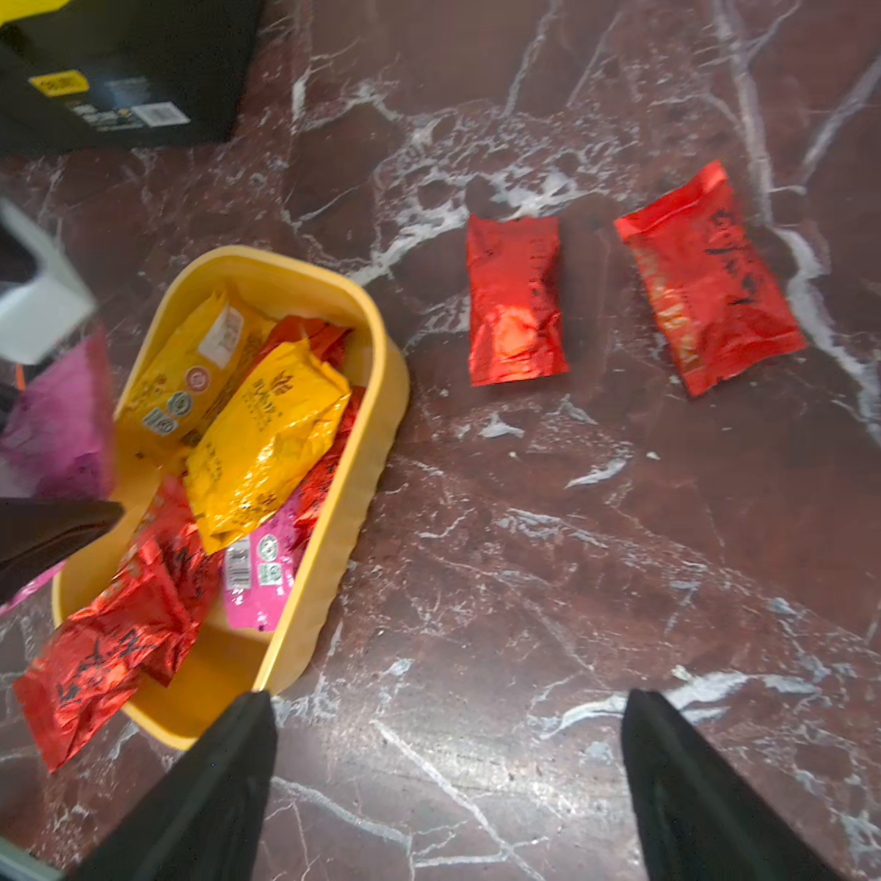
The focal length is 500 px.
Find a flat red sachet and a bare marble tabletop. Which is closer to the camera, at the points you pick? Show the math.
Flat red sachet: pixel (512, 300), depth ≈ 27.1 cm
Bare marble tabletop: pixel (745, 573), depth ≈ 24.2 cm
Comparison: 24.2 < 27.1
Closer: bare marble tabletop
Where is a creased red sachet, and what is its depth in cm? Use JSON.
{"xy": [88, 671], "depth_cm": 24.5}
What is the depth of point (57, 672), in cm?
25.0
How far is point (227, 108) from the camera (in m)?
0.398
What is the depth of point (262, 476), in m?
0.246
